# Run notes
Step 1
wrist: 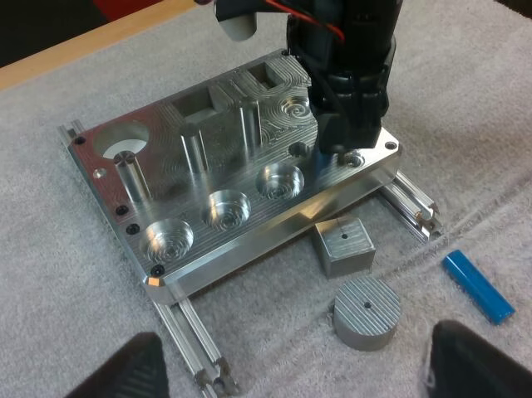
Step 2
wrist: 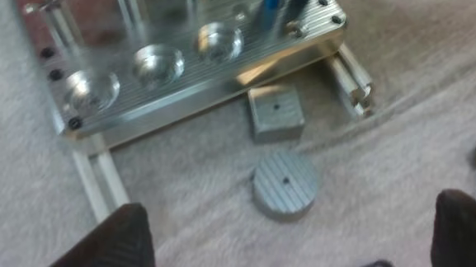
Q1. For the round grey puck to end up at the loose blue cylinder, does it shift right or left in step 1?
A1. right

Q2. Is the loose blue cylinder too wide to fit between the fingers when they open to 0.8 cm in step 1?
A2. yes

